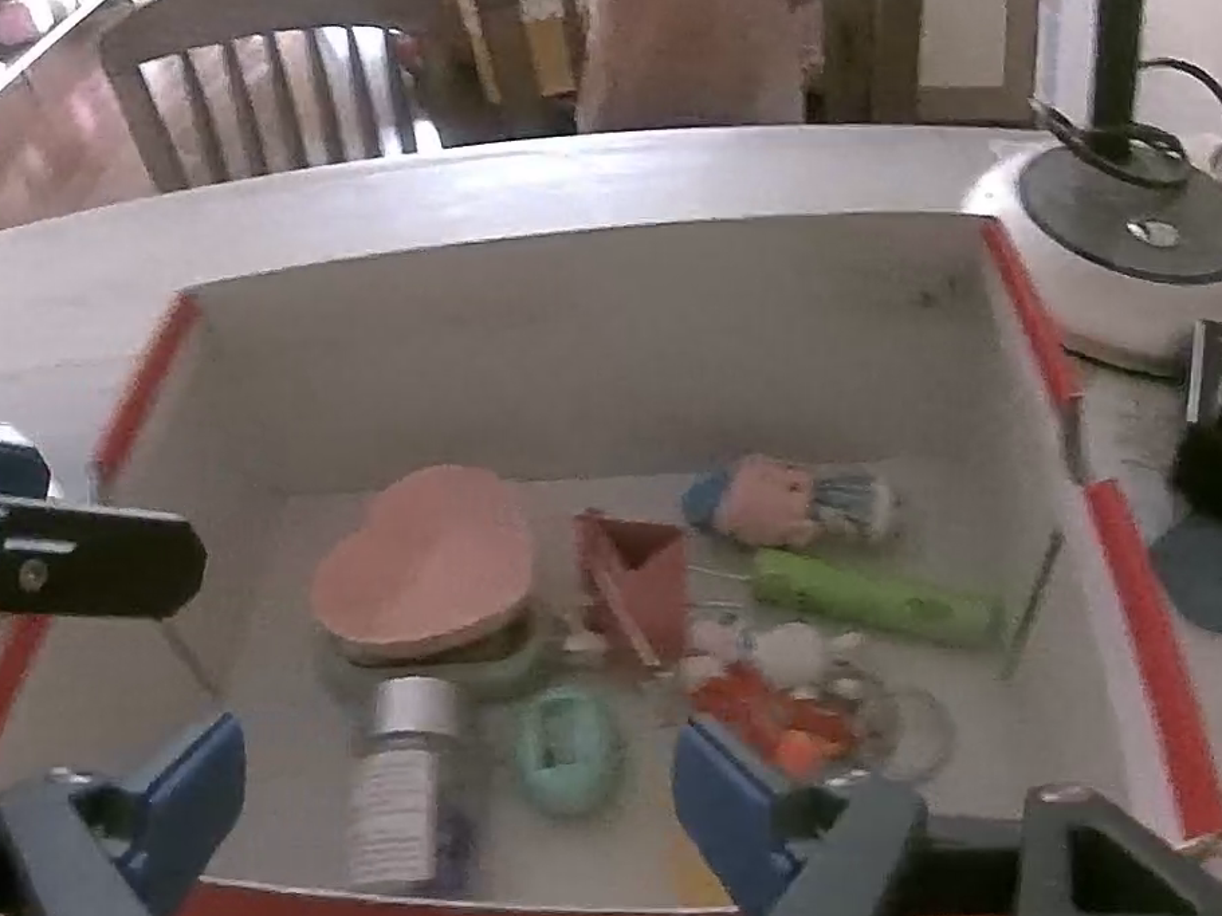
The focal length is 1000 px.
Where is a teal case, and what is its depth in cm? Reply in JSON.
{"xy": [566, 749], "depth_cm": 27.5}
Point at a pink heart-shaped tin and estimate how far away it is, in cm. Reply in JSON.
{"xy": [425, 571], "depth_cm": 30.5}
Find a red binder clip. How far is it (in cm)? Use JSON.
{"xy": [640, 585], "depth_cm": 27.8}
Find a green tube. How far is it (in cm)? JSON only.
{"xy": [875, 598], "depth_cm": 28.6}
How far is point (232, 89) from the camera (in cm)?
103.1
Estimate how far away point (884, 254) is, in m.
0.282
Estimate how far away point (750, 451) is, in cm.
34.6
